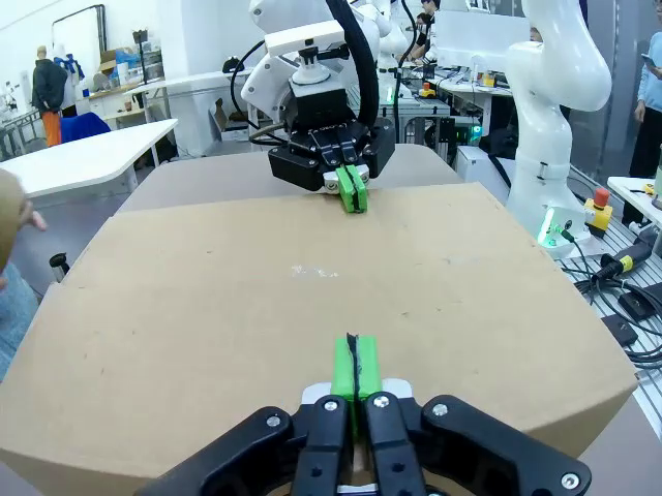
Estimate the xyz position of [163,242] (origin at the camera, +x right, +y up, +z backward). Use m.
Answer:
(-0.128, 0.008, -0.272)

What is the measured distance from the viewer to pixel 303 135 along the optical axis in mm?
357

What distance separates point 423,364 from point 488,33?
2300 millimetres

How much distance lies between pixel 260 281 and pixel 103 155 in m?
1.009

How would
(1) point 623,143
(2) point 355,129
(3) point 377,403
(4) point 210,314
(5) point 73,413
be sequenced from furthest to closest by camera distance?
(1) point 623,143 → (2) point 355,129 → (4) point 210,314 → (5) point 73,413 → (3) point 377,403

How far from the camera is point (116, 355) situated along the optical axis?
16.9cm

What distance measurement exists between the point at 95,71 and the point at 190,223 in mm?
5568

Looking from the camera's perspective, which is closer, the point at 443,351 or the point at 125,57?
the point at 443,351

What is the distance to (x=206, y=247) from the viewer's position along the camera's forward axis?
26.1cm

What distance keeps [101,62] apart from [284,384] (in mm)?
5743

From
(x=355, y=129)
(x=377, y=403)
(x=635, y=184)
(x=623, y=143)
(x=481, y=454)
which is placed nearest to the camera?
(x=481, y=454)

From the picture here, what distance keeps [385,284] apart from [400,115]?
2040mm

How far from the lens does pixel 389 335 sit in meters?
0.178

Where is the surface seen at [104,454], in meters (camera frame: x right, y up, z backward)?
(-0.092, -0.083, -0.119)

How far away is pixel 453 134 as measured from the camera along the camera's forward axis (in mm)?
2272

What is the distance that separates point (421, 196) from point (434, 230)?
65 mm

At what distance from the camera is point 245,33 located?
3670 mm

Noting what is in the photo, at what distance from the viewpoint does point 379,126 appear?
13.76 inches

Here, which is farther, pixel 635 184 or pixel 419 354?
pixel 635 184

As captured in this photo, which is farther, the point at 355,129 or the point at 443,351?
the point at 355,129

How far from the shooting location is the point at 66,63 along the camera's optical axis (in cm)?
359.3

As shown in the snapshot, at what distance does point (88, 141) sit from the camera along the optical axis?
1.165 meters

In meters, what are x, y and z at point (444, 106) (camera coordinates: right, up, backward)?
(0.689, 0.871, -2.052)
